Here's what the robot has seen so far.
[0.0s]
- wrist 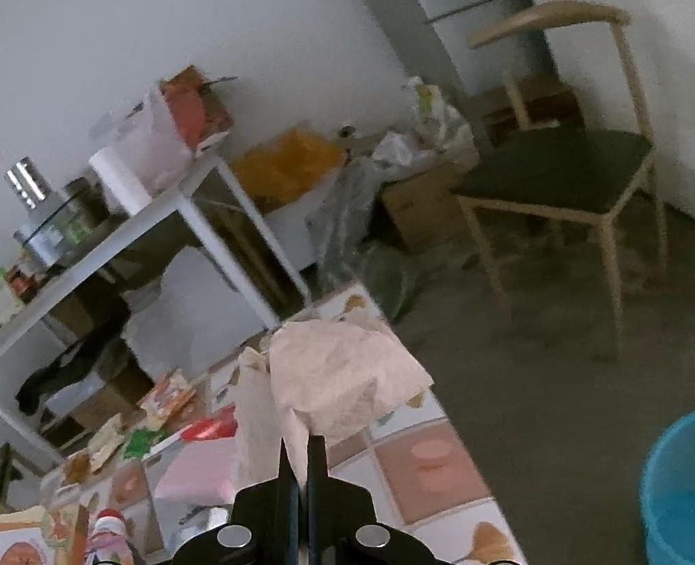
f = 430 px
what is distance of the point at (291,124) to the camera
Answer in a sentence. Relative to the camera, the point at (291,124) sits at a depth of 2.045 metres.
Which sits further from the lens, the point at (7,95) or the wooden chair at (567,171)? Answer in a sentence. From the camera's viewpoint, the farther of the wooden chair at (567,171) and the point at (7,95) is the point at (7,95).
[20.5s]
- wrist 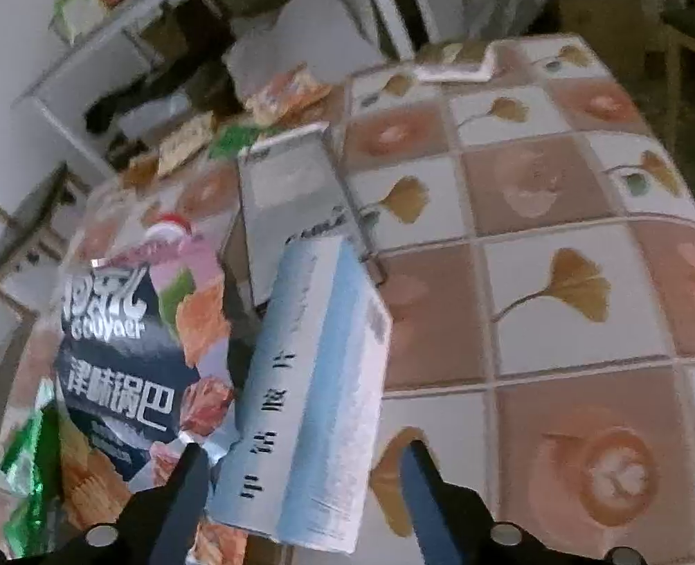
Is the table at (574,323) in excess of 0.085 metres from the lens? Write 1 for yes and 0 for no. 1
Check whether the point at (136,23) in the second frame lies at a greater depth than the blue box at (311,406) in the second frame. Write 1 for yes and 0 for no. 1
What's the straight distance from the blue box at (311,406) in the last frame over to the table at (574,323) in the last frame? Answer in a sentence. The Euclidean distance from the blue box at (311,406) in the last frame to the table at (574,323) in the last frame measures 0.141 metres.
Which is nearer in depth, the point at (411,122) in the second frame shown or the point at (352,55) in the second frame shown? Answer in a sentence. Of the point at (411,122) in the second frame shown and the point at (352,55) in the second frame shown, nearest the camera position is the point at (411,122) in the second frame shown.
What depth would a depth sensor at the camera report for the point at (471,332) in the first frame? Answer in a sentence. From where the picture was taken, the point at (471,332) in the first frame is about 1.113 metres away.
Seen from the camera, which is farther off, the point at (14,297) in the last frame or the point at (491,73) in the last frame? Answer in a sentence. Of the point at (14,297) in the last frame and the point at (491,73) in the last frame, the camera is farther from the point at (14,297) in the last frame.
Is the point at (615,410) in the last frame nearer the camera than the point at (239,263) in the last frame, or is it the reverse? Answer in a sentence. Looking at the point at (615,410) in the last frame and the point at (239,263) in the last frame, what sits nearer the lens is the point at (615,410) in the last frame.
